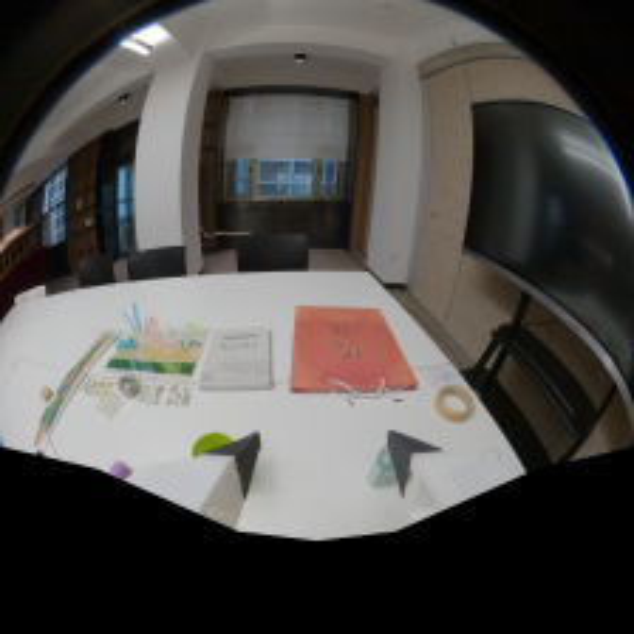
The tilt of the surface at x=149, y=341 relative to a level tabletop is 30°.
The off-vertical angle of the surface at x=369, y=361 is 90°.
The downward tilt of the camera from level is 29°.
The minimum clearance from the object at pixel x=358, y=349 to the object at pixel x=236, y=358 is 4.8 centimeters.
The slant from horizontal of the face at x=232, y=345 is 1°.
